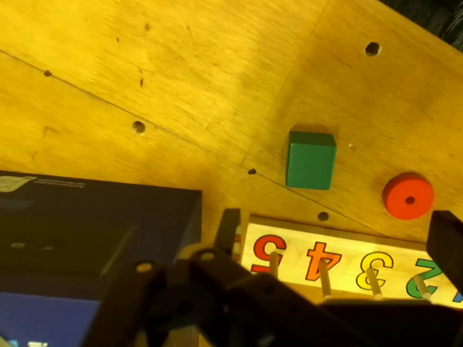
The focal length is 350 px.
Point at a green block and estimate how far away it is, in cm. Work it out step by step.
Position in the image: (311, 162)
Endpoints: (308, 188), (313, 132)
Size in pixels = sqrt((313 - 308)^2 + (188 - 132)^2) = 56 px
Real size ≈ 4.0 cm
Depth = focal length * real size / size in pixels = 350 * 4.0 / 56 = 25.0 cm
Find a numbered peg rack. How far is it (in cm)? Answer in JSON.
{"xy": [348, 269], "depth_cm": 29.5}
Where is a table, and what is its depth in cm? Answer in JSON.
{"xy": [192, 63], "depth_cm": 24.0}
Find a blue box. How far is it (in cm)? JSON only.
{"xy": [56, 260], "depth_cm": 19.3}
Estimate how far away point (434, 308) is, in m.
0.095
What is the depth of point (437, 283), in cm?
29.8
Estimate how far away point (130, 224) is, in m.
0.231
